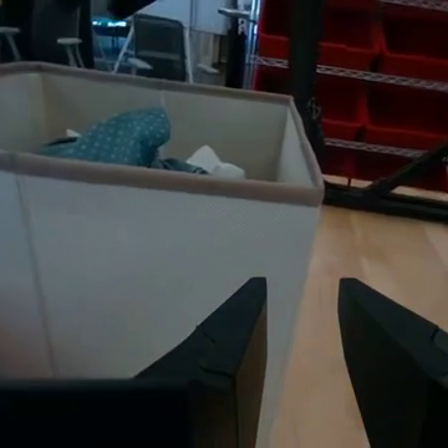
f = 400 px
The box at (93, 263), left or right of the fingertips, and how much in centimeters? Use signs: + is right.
-9.8
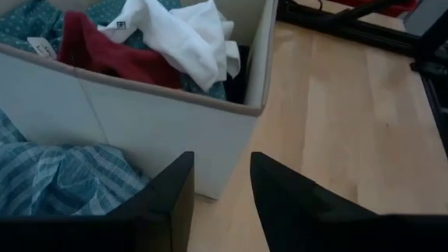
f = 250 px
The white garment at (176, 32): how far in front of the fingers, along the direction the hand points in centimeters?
17.1
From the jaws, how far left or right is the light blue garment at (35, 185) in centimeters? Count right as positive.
-16.7
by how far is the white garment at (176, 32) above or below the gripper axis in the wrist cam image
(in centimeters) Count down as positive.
-5.3
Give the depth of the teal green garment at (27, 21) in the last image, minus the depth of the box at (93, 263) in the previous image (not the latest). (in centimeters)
6.7
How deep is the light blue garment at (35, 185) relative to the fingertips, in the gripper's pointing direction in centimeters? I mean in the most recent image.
10.4
